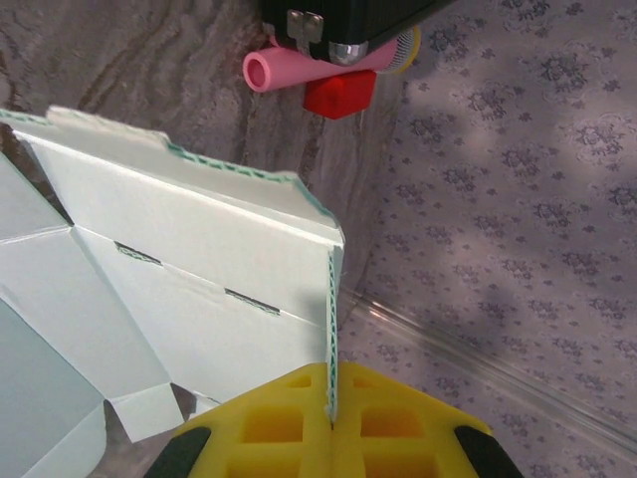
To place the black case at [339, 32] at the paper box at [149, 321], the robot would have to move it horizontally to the left in the image.
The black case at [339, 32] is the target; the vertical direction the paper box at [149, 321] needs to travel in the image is up.
